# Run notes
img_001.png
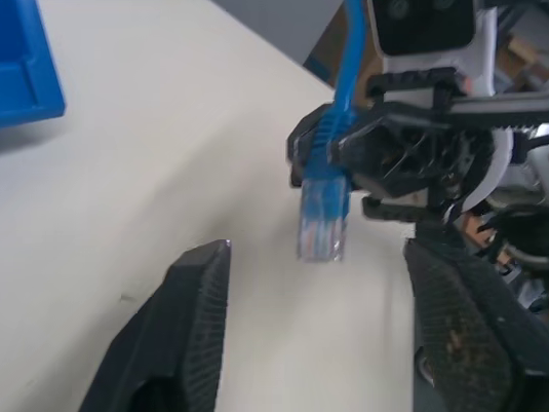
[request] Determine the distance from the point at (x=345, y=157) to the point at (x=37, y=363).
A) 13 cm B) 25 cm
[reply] A) 13 cm
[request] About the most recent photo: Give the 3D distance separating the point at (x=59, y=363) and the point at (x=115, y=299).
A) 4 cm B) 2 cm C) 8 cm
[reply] A) 4 cm
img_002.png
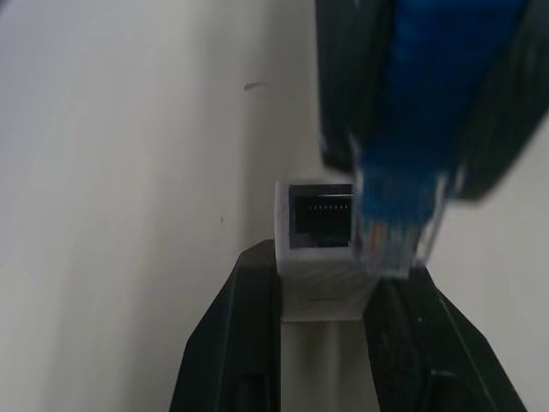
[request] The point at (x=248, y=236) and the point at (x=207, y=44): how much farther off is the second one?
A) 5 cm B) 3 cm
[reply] B) 3 cm
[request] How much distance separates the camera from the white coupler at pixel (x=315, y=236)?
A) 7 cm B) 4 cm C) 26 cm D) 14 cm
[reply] A) 7 cm
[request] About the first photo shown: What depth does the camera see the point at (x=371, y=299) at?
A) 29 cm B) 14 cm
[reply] A) 29 cm
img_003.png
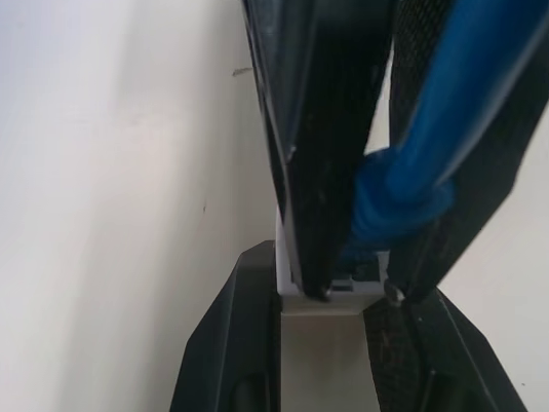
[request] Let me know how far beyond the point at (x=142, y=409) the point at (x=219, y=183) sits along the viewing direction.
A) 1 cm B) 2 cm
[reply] B) 2 cm
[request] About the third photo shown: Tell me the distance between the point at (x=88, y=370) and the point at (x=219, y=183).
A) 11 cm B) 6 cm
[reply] B) 6 cm
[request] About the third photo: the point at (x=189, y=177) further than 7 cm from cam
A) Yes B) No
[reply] A) Yes
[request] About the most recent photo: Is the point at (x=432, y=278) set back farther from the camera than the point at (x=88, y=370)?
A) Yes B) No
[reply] B) No
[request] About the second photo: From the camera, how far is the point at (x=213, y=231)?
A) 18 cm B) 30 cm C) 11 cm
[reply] C) 11 cm
